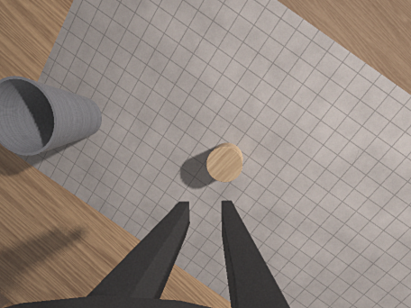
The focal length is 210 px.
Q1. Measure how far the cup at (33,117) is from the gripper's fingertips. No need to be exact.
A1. 29 cm.

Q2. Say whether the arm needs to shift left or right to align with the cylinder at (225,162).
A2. Right.

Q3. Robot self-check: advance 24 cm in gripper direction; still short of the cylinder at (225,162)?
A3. No.

